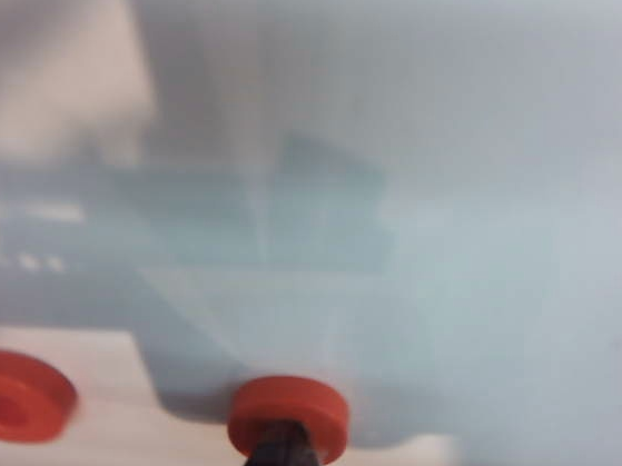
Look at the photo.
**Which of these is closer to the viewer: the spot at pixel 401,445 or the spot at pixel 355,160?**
the spot at pixel 355,160

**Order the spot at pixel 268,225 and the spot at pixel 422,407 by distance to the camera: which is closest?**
the spot at pixel 268,225

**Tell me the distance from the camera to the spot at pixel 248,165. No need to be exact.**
approx. 68 millimetres

